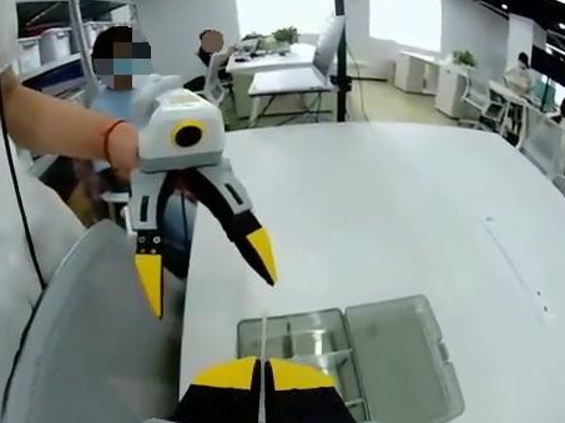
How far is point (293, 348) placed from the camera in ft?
0.912

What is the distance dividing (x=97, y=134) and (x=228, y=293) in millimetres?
272

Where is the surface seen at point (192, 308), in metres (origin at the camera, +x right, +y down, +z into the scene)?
(-0.121, 0.130, 0.323)

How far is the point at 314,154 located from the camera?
0.631 meters

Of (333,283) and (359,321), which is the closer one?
(359,321)

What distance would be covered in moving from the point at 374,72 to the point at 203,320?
16.761ft

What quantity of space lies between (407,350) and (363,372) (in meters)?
0.061

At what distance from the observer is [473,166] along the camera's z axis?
606 mm

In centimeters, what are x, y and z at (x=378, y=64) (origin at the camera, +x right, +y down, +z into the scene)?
(178.8, -274.5, 410.5)

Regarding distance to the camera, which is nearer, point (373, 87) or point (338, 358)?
point (338, 358)

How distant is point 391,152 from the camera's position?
63.8 cm

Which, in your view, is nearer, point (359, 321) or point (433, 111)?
point (359, 321)

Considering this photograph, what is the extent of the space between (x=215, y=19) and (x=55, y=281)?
4.504 metres

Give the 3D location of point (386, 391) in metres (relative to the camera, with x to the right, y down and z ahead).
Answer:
(0.112, 0.180, 0.211)

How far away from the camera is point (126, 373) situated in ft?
0.707

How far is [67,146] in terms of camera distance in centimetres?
24.7

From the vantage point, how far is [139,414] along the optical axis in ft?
0.634

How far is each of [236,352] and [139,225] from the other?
7.50 inches

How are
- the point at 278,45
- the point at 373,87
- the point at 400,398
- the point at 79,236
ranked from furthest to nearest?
the point at 373,87, the point at 278,45, the point at 79,236, the point at 400,398

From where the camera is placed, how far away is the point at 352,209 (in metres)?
0.469

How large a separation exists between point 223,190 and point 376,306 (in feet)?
0.702

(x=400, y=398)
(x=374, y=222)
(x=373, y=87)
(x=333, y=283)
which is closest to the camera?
(x=400, y=398)

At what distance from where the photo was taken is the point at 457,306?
0.994 ft
